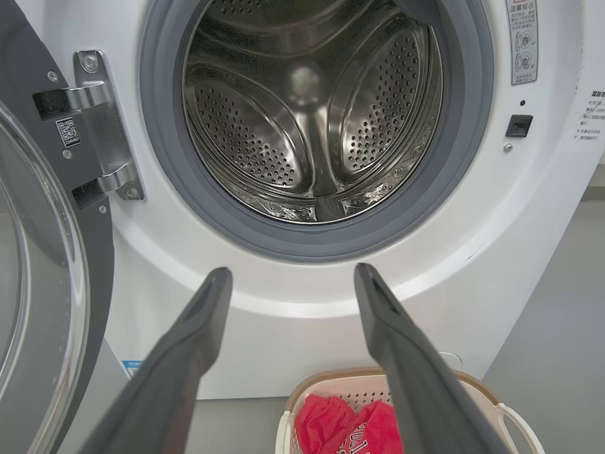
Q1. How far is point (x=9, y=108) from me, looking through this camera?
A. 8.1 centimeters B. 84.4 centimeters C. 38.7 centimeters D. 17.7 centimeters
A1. D

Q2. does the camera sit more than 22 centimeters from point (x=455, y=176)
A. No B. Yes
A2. B

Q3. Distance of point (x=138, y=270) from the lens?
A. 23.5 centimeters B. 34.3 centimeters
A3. B

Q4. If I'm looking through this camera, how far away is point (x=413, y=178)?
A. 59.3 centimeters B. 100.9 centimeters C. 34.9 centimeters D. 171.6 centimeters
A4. C

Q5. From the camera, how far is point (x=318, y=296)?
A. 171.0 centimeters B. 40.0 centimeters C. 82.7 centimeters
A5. B

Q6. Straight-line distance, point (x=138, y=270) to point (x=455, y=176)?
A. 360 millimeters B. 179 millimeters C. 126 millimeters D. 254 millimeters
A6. A

